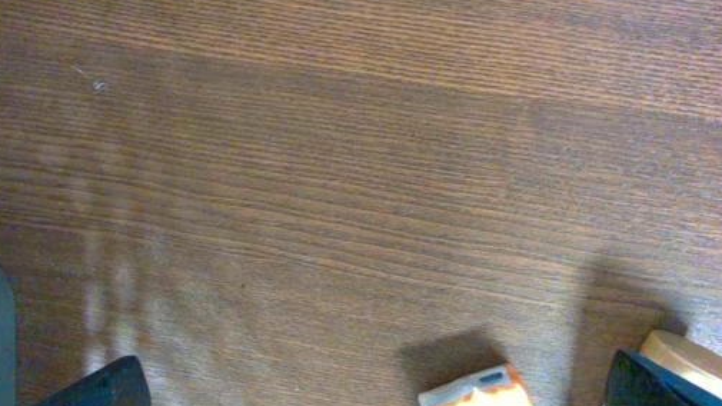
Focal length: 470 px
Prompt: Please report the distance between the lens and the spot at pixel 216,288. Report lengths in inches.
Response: 10.4

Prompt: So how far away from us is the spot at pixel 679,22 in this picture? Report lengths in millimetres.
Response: 224

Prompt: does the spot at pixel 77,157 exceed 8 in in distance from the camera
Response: Yes

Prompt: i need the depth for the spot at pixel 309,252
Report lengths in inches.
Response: 10.1

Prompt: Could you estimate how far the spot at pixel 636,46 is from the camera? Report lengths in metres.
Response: 0.227

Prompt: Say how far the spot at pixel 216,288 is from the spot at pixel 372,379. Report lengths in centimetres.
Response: 10.2

